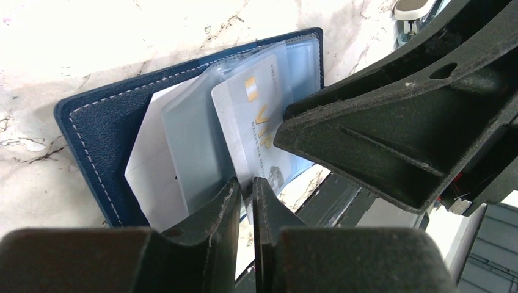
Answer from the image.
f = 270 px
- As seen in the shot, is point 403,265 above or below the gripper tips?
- Point 403,265 appears below the gripper tips in the shot.
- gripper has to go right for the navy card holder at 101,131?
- No
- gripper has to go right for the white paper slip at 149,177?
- No
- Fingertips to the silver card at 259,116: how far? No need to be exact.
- 4 cm in a straight line.
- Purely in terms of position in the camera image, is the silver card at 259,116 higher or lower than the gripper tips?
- In the camera image, the silver card at 259,116 appears higher than the gripper tips.
